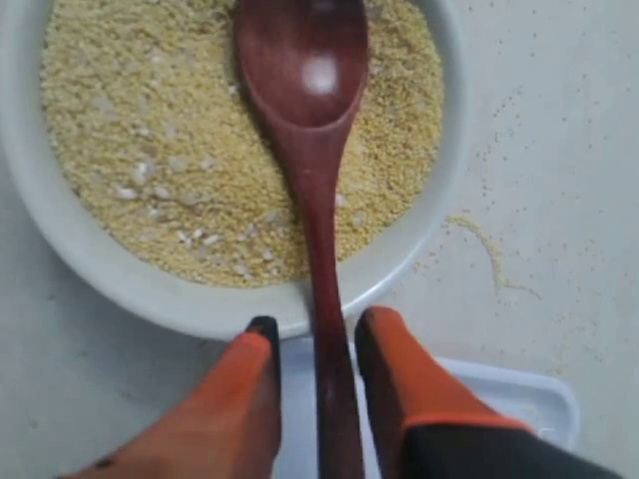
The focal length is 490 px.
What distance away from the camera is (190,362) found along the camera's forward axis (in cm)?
18.6

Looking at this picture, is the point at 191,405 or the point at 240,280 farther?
the point at 240,280

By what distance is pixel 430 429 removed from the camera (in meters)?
0.070

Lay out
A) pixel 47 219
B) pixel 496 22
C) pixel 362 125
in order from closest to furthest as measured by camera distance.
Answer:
pixel 47 219 → pixel 362 125 → pixel 496 22

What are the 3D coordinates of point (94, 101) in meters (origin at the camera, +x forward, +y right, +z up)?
(0.119, -0.054, 0.028)

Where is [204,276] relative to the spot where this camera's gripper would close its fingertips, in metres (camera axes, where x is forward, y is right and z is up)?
(0.021, -0.034, 0.017)

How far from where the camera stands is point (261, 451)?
0.291 ft

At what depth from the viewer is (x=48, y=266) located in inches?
6.46

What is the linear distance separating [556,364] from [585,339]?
0.022 meters

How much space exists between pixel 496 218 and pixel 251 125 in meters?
0.142

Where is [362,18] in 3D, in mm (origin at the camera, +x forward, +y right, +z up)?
(144, 13, 58)

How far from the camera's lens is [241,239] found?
140 mm

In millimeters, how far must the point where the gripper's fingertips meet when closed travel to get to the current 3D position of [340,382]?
10

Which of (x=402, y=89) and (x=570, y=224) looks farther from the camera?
(x=570, y=224)

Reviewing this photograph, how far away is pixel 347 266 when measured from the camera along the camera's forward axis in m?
0.155

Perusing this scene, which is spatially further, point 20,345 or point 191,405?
point 20,345

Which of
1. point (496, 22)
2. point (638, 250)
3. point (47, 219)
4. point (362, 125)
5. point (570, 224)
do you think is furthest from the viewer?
point (638, 250)

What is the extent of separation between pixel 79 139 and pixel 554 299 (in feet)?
0.756

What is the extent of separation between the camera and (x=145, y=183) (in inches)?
5.03

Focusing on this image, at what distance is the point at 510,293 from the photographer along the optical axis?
0.241 m

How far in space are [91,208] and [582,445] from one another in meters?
0.288

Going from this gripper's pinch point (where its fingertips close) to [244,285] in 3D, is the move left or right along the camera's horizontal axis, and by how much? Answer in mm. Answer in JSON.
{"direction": "left", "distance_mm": 24}

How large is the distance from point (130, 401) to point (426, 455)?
0.147m

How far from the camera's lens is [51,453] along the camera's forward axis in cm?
17.3

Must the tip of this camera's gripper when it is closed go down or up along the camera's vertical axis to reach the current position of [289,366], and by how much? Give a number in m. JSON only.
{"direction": "down", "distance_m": 0.025}

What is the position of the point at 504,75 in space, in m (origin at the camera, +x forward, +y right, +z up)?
(0.223, 0.084, 0.065)
